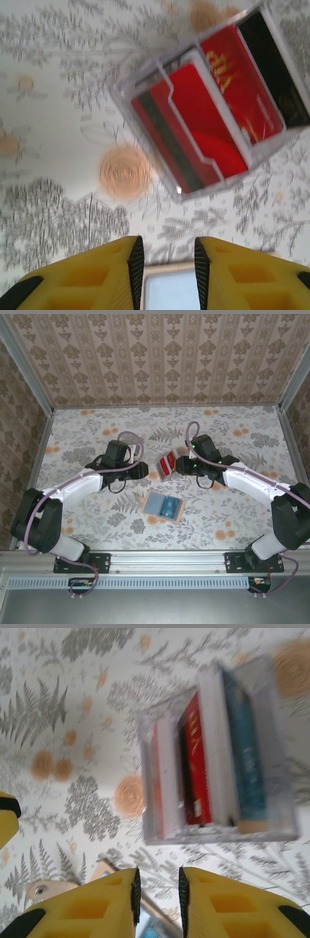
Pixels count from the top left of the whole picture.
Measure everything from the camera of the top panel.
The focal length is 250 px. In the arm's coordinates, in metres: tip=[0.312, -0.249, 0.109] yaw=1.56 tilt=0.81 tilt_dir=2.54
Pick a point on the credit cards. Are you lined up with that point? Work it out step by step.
Credit cards: at (215, 122)
Spot straight below the gripper: (101, 227)
Gap right in the image ≈ 0.063 m
Gap up in the image ≈ 0.071 m
Image right, in the arm's axes = (cos(yaw), sin(yaw)) = (cos(1.56), sin(1.56)) = (0.011, 1.000)
Image up, in the arm's axes = (-sin(yaw), cos(yaw)) = (-1.000, 0.011)
Move = gap right × image right + gap up × image up = 0.063 × (0.011, 1.000) + 0.071 × (-1.000, 0.011) = (-0.070, 0.064) m
Goal = tip + move = (0.312, -0.249) + (-0.070, 0.064) = (0.242, -0.185) m
Distance to move = √((-0.070)² + 0.064²) = 0.095 m
Lined up (within 0.02 m)? 0.095 ≥ 0.02, so no
